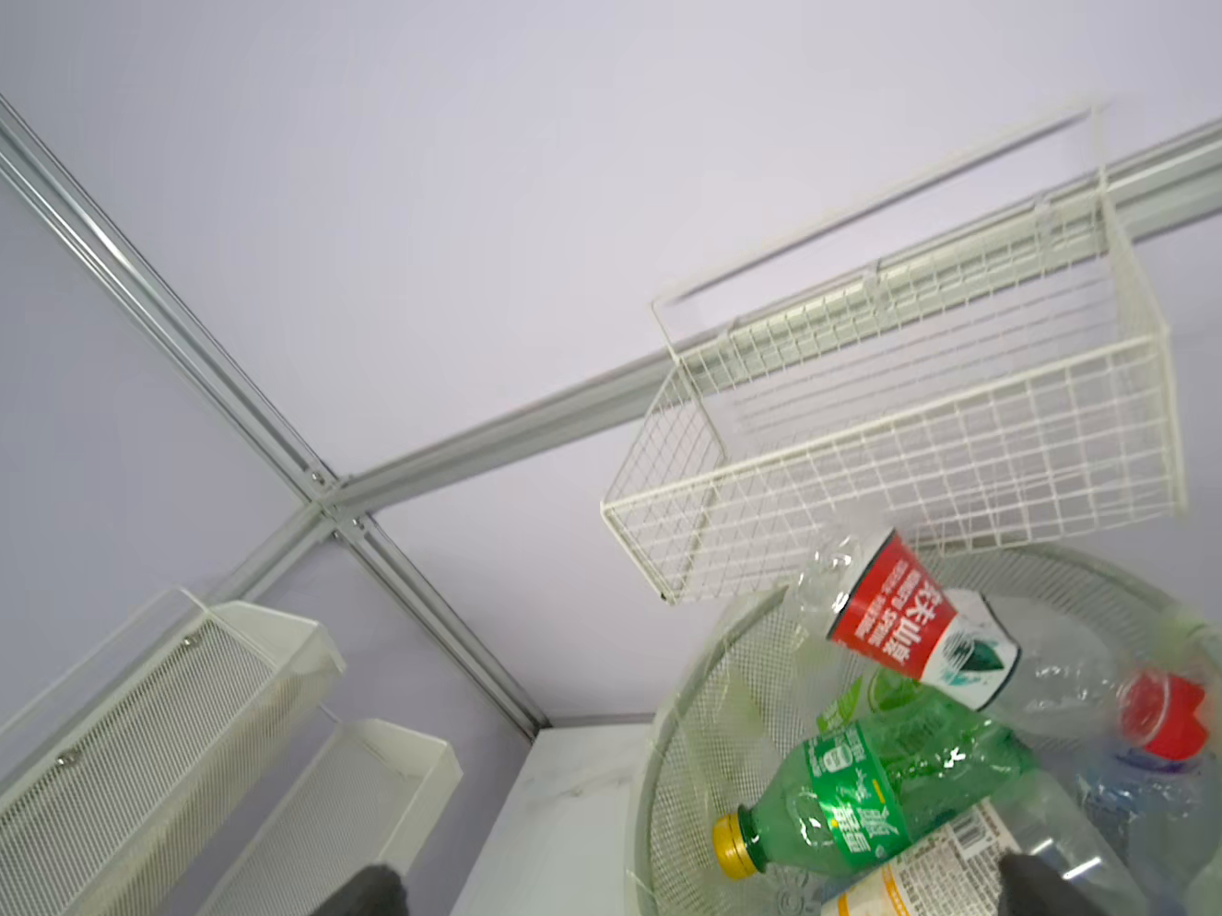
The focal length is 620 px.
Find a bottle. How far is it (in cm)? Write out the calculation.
Position in the image: (884, 777)
Edges: (726, 873), (984, 718)
Span in pixels = sqrt((984 - 726)^2 + (873 - 718)^2) = 301 px
Actual span ≈ 14.8 cm
Depth = focal length * actual span / span in pixels = 620 * 14.8 / 301 = 30.5 cm
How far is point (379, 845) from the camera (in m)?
0.601
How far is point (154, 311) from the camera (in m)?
0.584
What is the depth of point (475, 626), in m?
0.802
